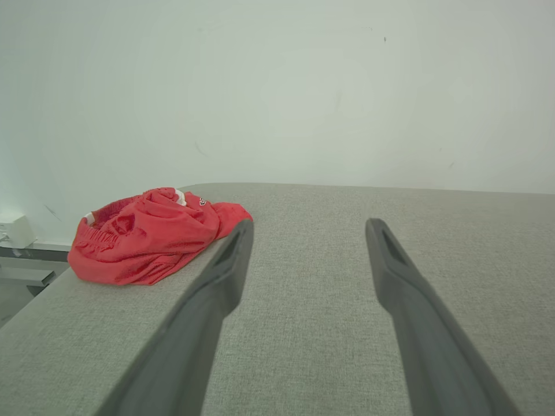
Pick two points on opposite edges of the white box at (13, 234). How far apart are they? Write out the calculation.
Physical size ≈ 11.1 cm
Opposite edges: (3, 213), (20, 248)
Apparent size = sqrt((20 - 3)^2 + (248 - 213)^2) = 39 px
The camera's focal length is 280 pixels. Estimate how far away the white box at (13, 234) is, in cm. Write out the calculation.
Distance = focal length * physical size / apparent size = 280 * 11.1 / 39 = 79.7 cm
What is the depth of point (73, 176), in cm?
71.8
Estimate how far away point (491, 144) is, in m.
0.610
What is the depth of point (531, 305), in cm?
24.8
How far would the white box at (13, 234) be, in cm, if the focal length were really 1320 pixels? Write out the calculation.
Distance = focal length * physical size / apparent size = 1320 * 11.1 / 39 = 375.7 cm
